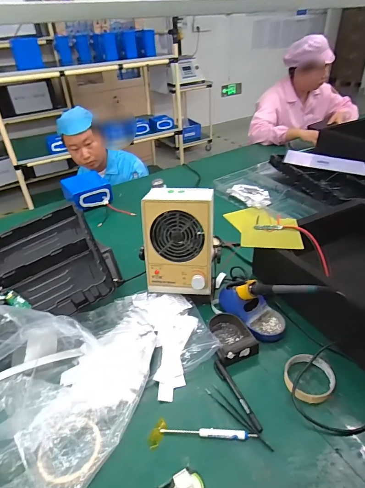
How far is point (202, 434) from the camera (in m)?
0.487
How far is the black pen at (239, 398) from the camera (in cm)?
54.0
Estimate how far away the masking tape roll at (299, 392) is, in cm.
55.3
